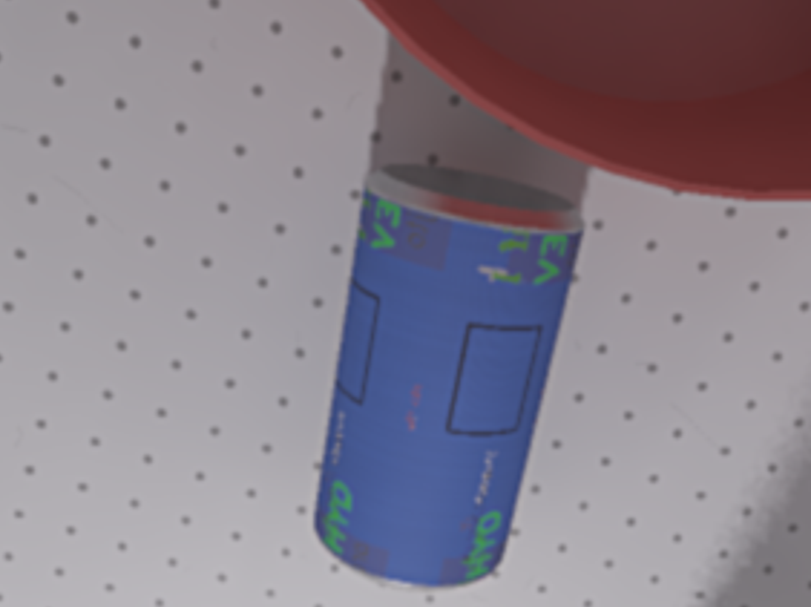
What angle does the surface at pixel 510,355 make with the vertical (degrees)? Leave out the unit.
60
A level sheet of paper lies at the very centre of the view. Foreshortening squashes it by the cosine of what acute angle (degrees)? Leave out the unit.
16
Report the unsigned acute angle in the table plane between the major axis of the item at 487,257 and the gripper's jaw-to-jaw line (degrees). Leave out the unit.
79
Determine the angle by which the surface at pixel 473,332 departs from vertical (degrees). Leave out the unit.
83
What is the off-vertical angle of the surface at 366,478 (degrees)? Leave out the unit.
57
